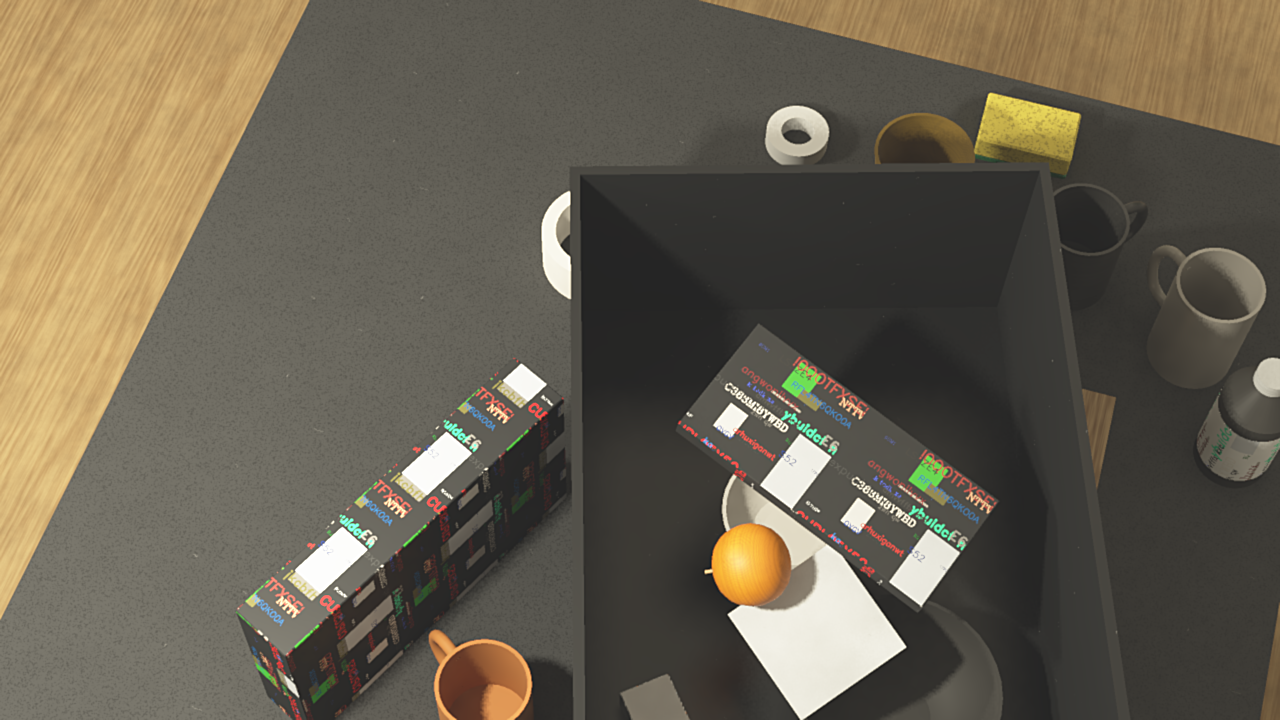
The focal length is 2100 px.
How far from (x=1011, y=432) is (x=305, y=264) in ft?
2.181

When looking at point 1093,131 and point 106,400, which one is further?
point 106,400

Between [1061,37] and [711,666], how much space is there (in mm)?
1663

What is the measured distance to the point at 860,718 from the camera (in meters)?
1.731

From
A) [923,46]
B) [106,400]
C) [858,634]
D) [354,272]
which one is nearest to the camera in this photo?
[858,634]

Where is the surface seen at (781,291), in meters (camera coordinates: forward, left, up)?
(1.906, -0.128, 0.062)

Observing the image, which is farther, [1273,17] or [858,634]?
[1273,17]

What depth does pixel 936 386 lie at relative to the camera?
189.5 cm

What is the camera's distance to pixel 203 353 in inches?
74.90

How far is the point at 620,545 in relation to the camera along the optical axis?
1.810 m

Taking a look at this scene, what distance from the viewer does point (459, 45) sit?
2.084 meters

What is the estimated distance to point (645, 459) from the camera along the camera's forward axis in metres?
1.853

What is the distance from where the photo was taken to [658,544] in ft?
5.943

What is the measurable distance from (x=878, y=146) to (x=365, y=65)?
520 millimetres

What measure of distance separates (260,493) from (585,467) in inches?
11.20

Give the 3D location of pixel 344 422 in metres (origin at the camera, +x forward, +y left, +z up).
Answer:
(1.869, 0.263, -0.056)

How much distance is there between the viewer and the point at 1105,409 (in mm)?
1886
